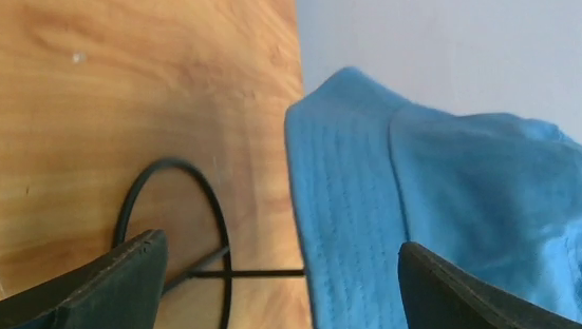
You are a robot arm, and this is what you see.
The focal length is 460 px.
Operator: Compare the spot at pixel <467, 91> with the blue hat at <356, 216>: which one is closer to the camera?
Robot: The blue hat at <356, 216>.
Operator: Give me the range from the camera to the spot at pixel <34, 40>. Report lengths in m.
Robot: About 0.182 m.
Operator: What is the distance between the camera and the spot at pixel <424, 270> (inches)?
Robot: About 4.7 in.
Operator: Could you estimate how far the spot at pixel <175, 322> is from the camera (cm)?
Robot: About 26.1 cm.
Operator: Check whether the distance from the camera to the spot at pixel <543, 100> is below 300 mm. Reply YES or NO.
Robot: NO.
